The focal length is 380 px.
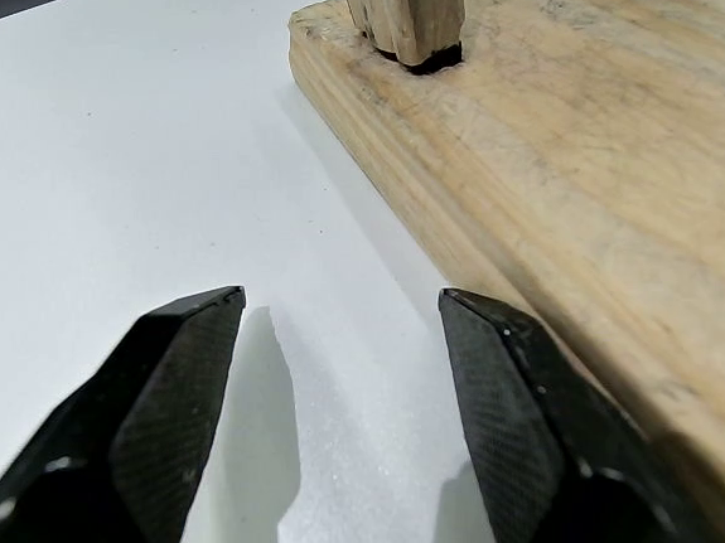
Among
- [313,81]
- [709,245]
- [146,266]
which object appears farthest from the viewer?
[313,81]

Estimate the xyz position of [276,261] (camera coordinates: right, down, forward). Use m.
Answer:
(-0.027, -0.003, 0.121)

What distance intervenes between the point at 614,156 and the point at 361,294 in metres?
0.075

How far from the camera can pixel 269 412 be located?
0.306 feet

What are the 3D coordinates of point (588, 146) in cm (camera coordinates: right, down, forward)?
(5.9, -3.3, 10.3)

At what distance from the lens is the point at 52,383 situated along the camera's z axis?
0.332ft

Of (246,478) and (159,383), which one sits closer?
(159,383)

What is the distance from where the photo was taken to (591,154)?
0.329 feet

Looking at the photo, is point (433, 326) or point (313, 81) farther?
point (313, 81)

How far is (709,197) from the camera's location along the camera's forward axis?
0.090 meters

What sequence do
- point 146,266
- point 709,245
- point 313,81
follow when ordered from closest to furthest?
point 709,245 → point 146,266 → point 313,81

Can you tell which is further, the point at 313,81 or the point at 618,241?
the point at 313,81

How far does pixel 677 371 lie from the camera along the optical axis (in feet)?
0.219

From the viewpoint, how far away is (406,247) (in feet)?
0.406

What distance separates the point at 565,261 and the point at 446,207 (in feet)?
0.108

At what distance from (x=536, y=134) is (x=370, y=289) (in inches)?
2.47

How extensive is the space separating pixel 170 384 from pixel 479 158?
0.090 meters

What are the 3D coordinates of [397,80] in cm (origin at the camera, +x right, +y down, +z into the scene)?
(1.1, -6.1, 12.5)

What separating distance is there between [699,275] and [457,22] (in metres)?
0.093

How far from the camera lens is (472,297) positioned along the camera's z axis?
0.085 meters

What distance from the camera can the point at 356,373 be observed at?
0.322 feet

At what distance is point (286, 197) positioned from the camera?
0.138 m

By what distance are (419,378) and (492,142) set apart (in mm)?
66
